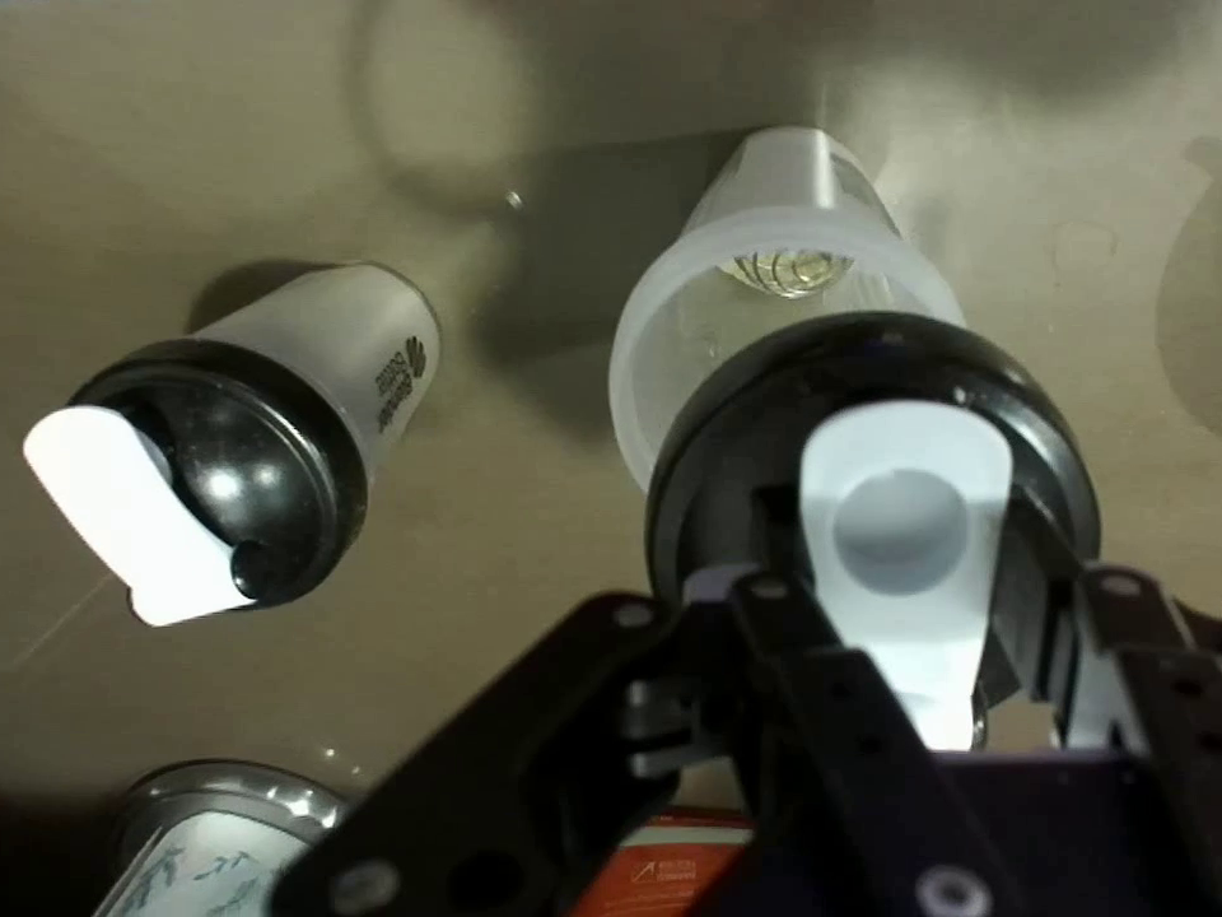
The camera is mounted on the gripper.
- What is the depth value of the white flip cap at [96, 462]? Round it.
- About 27 centimetres.
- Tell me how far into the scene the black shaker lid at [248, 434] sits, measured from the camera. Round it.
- About 29 centimetres.
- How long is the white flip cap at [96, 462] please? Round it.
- About 7 centimetres.
